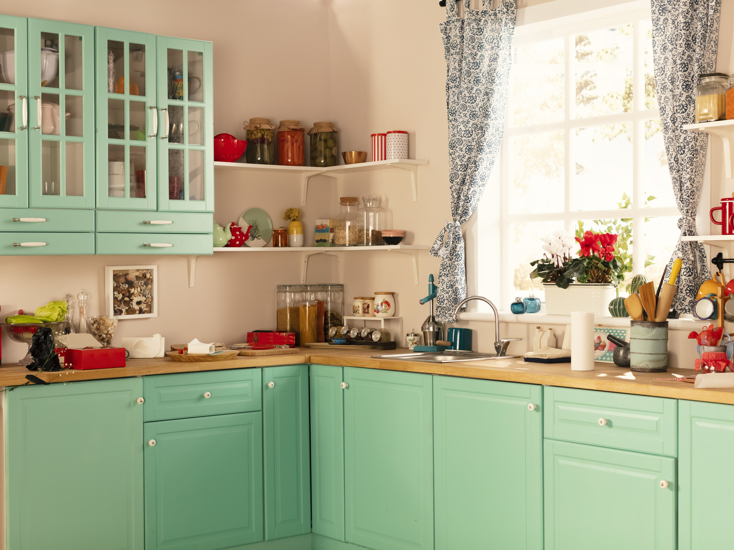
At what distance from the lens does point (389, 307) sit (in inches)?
171

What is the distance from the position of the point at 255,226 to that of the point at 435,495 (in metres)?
1.82

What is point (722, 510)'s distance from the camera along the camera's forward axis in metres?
2.53

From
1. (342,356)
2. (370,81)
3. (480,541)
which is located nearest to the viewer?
(480,541)

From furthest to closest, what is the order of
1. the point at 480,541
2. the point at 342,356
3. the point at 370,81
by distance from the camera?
the point at 370,81
the point at 342,356
the point at 480,541

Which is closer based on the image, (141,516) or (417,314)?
(141,516)

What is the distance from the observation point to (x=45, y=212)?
352 centimetres

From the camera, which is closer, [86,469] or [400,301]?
[86,469]

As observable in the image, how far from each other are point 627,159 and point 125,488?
8.54 feet

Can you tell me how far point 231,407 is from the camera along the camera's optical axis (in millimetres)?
3704

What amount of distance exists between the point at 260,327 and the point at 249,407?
0.83 metres

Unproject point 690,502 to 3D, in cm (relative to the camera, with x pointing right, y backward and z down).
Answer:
(103, -261, 73)

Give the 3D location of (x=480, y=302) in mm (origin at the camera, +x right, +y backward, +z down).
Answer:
(565, -4076, 140)

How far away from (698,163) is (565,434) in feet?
3.88

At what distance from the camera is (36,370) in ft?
10.8

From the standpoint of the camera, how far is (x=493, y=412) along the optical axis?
10.5ft

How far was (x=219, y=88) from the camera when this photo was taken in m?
4.37

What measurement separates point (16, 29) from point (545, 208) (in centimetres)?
250

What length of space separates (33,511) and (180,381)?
0.77 meters

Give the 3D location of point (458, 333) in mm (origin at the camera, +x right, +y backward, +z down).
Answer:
(445, -3975, 285)

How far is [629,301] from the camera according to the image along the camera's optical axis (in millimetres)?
3146

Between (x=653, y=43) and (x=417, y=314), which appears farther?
(x=417, y=314)

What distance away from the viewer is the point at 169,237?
3.88m
